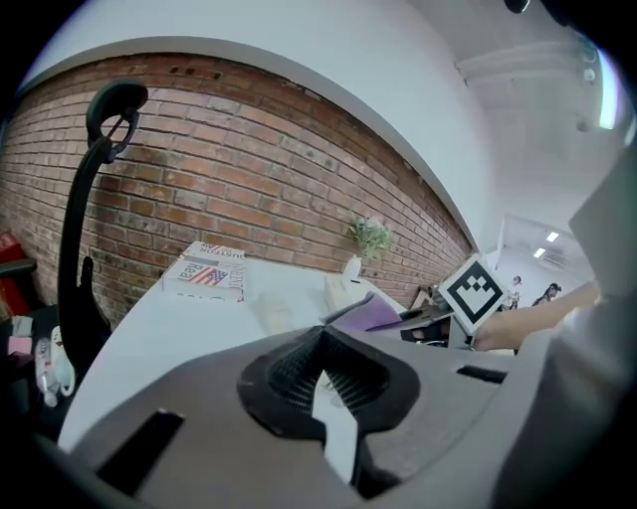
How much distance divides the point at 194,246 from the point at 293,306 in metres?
0.347

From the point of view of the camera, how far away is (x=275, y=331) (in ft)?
0.802

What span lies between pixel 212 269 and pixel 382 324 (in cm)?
36.4

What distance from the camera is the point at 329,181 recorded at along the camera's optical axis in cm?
58.1

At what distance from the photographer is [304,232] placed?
0.605m

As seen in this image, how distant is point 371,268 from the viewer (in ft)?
2.748

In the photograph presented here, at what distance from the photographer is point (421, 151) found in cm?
55.3

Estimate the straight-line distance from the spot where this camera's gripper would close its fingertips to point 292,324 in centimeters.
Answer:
21.4

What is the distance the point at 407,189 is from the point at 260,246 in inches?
33.43

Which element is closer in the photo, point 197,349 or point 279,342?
point 279,342

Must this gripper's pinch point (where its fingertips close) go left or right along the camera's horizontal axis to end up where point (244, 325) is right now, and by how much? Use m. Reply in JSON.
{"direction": "left", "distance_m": 0.145}

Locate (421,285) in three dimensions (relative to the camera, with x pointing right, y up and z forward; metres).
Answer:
(0.918, -0.296, 1.196)

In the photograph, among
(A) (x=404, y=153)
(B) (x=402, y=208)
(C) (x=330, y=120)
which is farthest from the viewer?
(B) (x=402, y=208)

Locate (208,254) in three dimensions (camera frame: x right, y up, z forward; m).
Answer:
(-0.315, -0.002, 0.369)

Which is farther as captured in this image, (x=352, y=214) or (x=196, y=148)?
(x=352, y=214)

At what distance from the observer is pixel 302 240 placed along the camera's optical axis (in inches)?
24.12

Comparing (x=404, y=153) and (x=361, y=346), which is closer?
(x=361, y=346)

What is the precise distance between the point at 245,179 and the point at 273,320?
461mm

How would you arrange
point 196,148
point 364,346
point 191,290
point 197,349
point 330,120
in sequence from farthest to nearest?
point 330,120 > point 196,148 > point 191,290 > point 197,349 > point 364,346

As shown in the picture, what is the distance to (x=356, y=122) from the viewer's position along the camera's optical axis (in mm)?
533

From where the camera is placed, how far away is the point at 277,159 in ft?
1.563

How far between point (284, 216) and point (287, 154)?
0.757 ft

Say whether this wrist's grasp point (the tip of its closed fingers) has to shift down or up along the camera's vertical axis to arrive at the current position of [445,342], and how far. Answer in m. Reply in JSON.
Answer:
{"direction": "down", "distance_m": 0.054}

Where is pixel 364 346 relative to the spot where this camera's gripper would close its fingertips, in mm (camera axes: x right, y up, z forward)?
(15, 5, -41)

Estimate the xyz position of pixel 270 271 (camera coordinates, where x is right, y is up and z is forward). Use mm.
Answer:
(-171, -65, 502)

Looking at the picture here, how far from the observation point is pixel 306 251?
0.636 m

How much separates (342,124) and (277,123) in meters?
0.275
